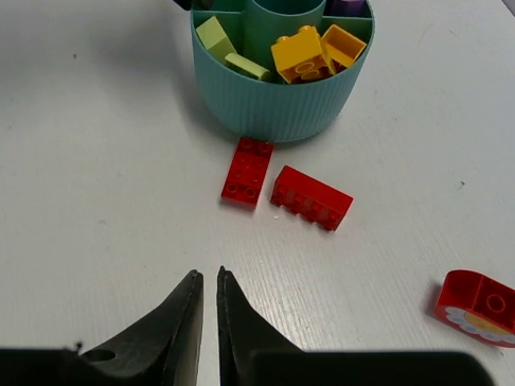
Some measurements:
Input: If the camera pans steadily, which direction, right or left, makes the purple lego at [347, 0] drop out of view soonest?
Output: left
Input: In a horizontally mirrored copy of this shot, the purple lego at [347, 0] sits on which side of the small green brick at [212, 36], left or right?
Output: left
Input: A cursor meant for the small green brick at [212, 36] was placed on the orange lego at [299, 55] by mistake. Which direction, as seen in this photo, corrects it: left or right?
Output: left
